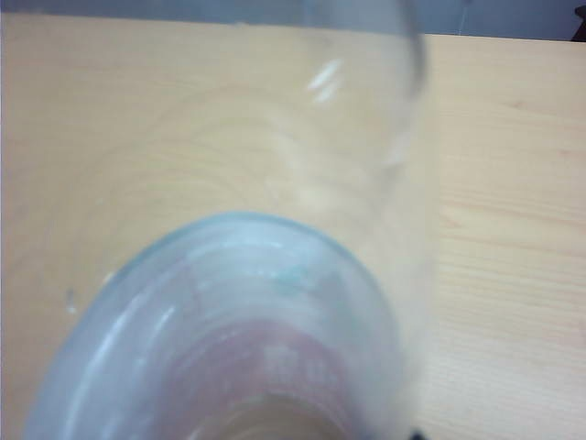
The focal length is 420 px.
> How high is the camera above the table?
About 191mm
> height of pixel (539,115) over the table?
About 0mm
